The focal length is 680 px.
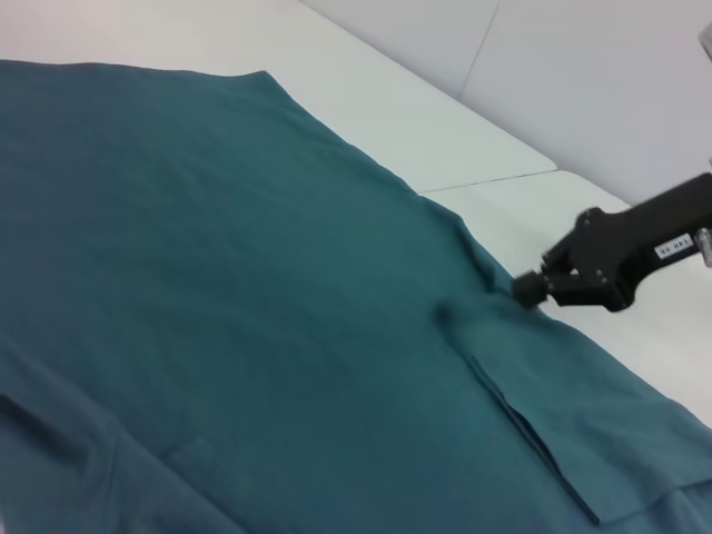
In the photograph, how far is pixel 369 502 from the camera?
1.094ft

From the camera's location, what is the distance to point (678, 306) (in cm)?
66.1

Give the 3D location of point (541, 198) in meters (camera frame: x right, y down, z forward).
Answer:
(0.222, -0.083, 0.784)

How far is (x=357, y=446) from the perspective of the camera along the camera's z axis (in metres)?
0.361

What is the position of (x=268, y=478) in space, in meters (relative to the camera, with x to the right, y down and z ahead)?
(-0.038, 0.100, 0.326)

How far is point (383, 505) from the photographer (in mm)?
335

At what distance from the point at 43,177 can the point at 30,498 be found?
0.870ft

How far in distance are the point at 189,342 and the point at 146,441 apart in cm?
7.6

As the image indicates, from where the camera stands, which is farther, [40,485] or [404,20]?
[404,20]

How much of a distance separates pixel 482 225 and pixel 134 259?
356 mm

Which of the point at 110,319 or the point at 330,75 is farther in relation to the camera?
the point at 330,75

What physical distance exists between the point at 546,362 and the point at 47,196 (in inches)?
14.19

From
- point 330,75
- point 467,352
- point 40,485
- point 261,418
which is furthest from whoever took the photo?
point 330,75

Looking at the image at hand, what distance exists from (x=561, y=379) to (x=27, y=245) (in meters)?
0.355

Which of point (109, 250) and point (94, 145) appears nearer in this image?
point (109, 250)

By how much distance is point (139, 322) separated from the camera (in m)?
0.386

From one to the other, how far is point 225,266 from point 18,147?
0.601 ft

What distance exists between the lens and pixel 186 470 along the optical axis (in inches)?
12.43

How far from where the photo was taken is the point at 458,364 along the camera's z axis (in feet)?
1.477

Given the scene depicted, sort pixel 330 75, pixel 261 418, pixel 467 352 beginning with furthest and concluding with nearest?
1. pixel 330 75
2. pixel 467 352
3. pixel 261 418

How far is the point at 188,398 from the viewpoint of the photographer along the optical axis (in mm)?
351

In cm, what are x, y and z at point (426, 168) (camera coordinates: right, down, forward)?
(8.5, -11.1, 73.9)

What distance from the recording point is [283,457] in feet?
1.113
